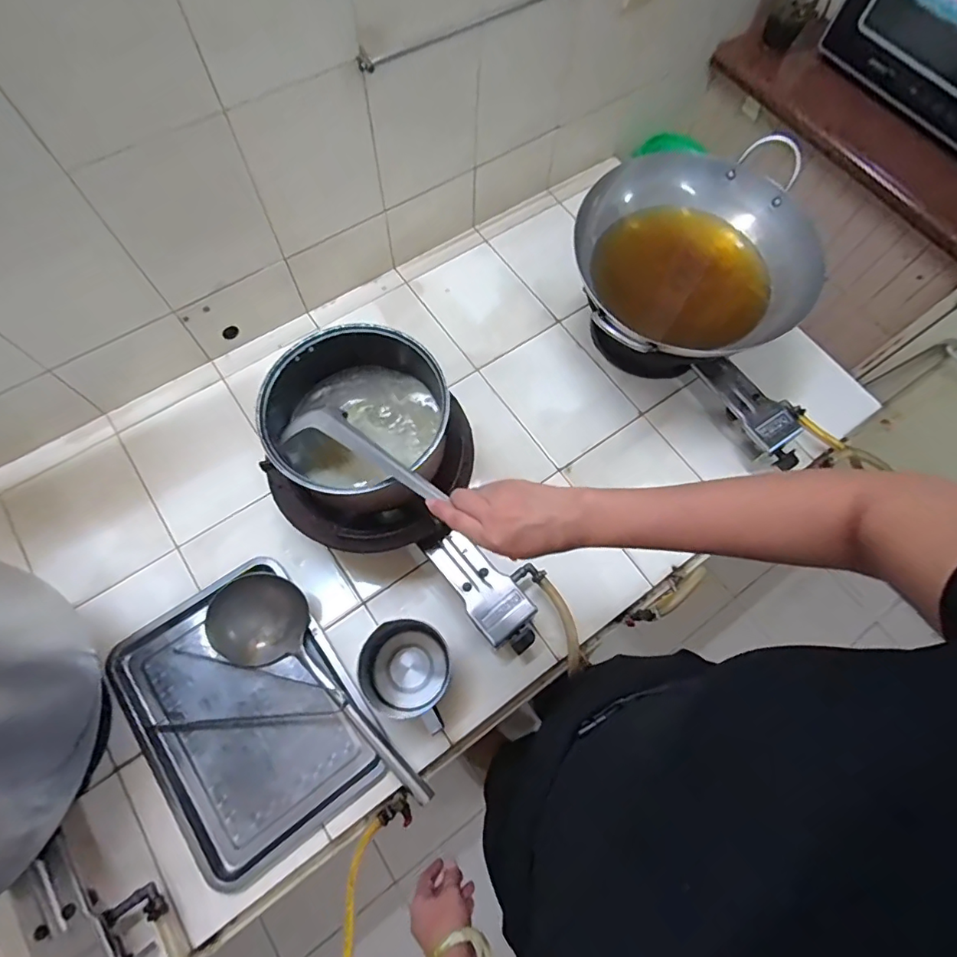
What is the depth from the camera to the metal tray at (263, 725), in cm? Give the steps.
Opposite edges: (176, 606), (298, 842)
True span across the view ~ 38.4 cm
Span in the image = sqrt((298 - 176)**2 + (842 - 606)**2) = 266 px
Focal length ~ 520 px
Depth = focal length * true span / span in the image = 520 * 38.4 / 266 = 75.1 cm
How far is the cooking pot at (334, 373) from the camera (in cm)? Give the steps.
Opposite edges: (255, 418), (449, 418)
True span across the view ~ 26.4 cm
Span in the image = 449 - 255 = 194 px
Depth = focal length * true span / span in the image = 520 * 26.4 / 194 = 70.8 cm
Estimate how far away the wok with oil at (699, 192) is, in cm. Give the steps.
Opposite edges: (573, 251), (824, 253)
True span across the view ~ 40.9 cm
Span in the image = sqrt((824 - 573)**2 + (253 - 251)**2) = 251 px
Depth = focal length * true span / span in the image = 520 * 40.9 / 251 = 84.7 cm
